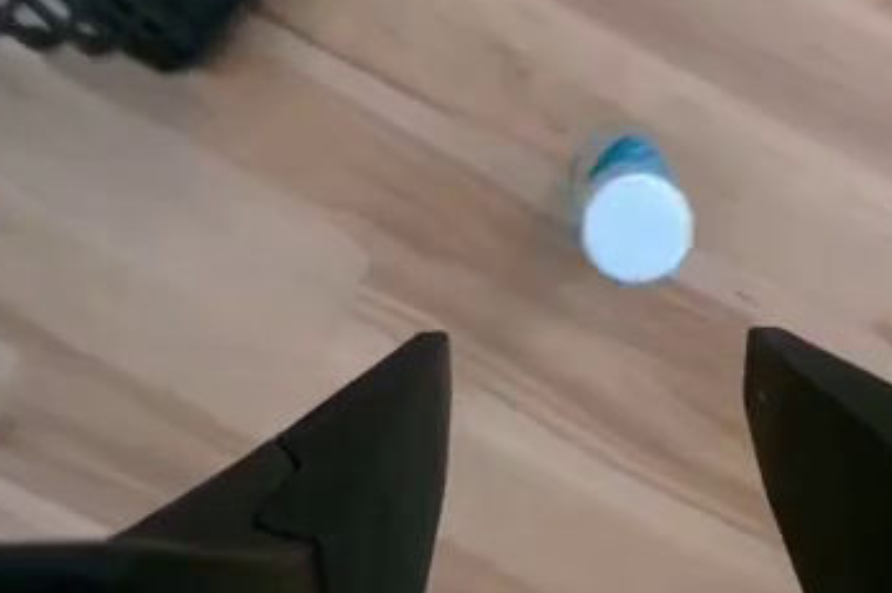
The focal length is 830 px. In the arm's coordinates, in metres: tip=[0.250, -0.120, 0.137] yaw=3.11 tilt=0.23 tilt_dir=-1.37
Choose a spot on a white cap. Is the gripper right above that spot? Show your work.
White cap: pixel (632, 228)
Going straight down, the gripper lands at: (601, 268)
Error right in the picture: about 0.006 m
Error up in the picture: about 0.008 m
Picture right, in the arm's axes = (cos(yaw), sin(yaw)) = (cos(3.11), sin(3.11)) = (-1.000, 0.032)
Picture up, in the arm's axes = (-sin(yaw), cos(yaw)) = (-0.032, -1.000)
Move = error right * picture right + error up * picture up = 0.006 * (-1.000, 0.032) + 0.008 * (-0.032, -1.000) = (-0.006, -0.008) m
Goal = tip + move = (0.250, -0.120) + (-0.006, -0.008) = (0.244, -0.128) m
Distance to move = sqrt((-0.006)^2 + (-0.008)^2) = 0.010 m
Lined up (within 0.02 m)? 0.010 < 0.02, so yes
